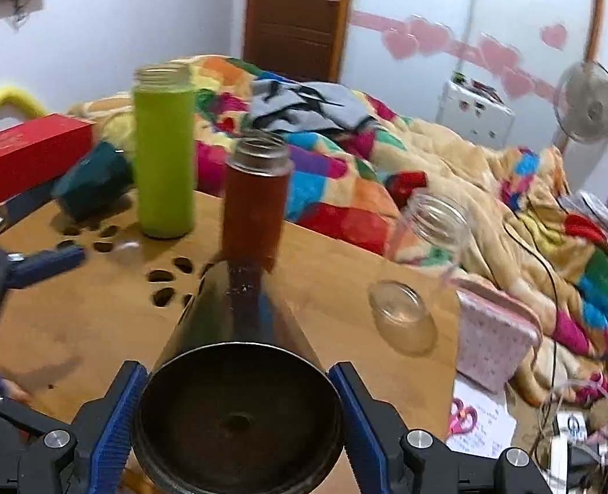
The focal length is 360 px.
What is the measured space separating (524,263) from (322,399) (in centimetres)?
71.4

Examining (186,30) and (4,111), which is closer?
(4,111)

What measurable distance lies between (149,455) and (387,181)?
2.243 ft

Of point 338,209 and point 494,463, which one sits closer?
point 494,463

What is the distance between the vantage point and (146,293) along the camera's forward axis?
0.297 metres

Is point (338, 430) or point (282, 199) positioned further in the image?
point (282, 199)

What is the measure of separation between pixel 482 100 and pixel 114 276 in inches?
69.37

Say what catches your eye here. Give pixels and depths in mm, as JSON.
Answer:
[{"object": "black cup", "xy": [235, 416], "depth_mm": 104}]

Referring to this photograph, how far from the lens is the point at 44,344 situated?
0.736 feet

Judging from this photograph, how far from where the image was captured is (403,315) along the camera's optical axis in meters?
0.345

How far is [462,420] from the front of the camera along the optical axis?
0.450 meters

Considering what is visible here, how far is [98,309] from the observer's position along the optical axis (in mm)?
268

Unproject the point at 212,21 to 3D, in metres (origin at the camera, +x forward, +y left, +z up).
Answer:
(2.230, 0.590, 1.718)

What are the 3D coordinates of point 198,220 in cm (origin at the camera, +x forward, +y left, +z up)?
(40.4, 12.3, 3.3)

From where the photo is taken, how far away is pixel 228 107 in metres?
1.003

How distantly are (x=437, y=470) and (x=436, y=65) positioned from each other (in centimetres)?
225.4

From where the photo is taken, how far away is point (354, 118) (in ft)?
2.799

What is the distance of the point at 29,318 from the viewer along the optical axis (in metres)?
0.239
